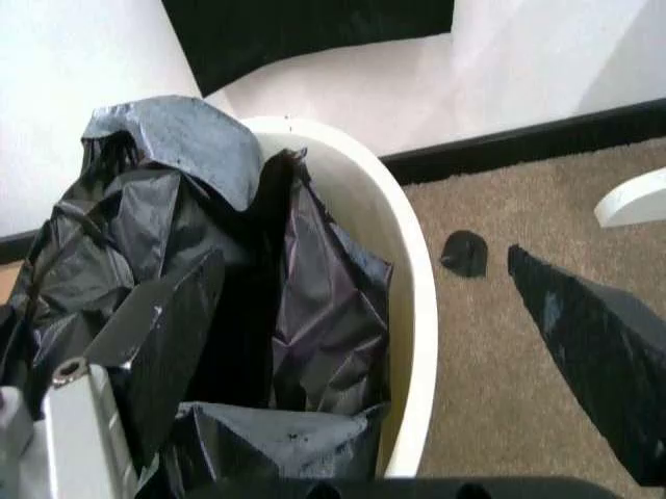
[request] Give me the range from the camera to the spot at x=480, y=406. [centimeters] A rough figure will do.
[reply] 39
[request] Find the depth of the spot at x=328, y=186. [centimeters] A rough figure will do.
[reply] 26
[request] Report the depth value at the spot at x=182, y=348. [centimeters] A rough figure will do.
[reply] 9
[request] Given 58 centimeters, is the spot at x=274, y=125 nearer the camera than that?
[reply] Yes
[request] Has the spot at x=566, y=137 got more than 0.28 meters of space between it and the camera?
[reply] Yes
